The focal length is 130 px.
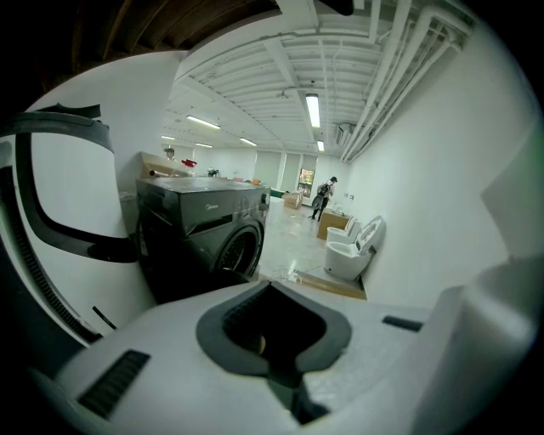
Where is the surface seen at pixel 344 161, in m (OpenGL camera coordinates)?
(3.106, 2.359, -4.672)

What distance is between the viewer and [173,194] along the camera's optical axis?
0.979ft

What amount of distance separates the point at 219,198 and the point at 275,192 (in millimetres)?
5416

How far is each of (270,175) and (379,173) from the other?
420.9 cm

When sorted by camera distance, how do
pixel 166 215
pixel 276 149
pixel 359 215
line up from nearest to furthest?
pixel 166 215, pixel 359 215, pixel 276 149

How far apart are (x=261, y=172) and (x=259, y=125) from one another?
6.865ft

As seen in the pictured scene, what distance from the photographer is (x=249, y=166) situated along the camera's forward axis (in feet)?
17.079

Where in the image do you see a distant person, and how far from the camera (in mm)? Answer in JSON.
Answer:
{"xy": [323, 196], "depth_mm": 3818}

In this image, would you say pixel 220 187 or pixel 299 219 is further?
pixel 299 219

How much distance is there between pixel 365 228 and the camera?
1620 mm

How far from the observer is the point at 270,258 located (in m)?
1.937

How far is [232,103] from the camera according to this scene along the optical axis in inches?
93.01

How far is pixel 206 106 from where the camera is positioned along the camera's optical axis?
2424 millimetres

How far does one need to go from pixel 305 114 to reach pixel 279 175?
313.2 cm

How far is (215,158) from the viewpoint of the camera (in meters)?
5.211

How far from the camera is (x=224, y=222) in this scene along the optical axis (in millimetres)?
457

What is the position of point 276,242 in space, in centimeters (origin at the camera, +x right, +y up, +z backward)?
(12.1, -48.3, -247.3)

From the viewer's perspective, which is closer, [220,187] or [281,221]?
[220,187]
